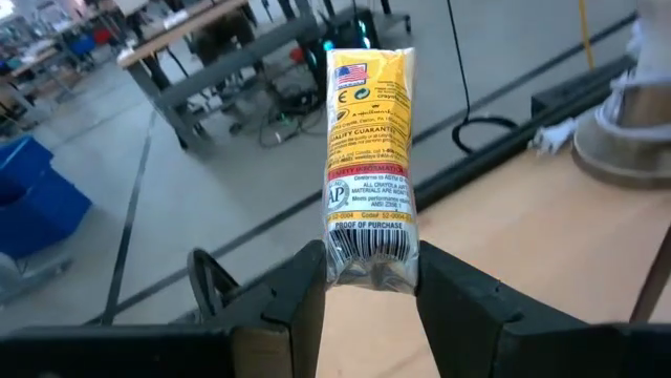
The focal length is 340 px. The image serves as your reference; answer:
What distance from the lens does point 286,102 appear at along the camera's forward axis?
244.8 cm

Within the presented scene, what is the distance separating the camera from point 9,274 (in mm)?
2145

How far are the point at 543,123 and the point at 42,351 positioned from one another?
0.387 meters

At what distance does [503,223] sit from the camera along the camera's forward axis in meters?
0.289

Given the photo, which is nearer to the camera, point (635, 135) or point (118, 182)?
point (635, 135)

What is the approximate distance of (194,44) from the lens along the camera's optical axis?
98.36 inches

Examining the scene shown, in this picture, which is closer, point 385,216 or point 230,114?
point 385,216

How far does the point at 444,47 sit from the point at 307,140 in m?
1.143

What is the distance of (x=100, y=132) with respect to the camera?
3880mm

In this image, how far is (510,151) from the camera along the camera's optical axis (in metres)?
0.333

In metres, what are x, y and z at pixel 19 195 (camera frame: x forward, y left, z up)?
(2.202, 2.091, -0.021)

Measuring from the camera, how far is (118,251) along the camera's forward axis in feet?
6.594

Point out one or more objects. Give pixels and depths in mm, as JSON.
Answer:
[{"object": "yellow-and-white packet", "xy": [369, 158], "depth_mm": 105}]

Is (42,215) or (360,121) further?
(42,215)

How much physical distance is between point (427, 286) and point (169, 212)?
7.483 feet

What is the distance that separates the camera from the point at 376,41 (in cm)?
220.8

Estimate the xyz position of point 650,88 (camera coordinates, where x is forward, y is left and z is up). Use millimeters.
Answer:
(238, -221, 74)

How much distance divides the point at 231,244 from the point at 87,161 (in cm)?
269.9
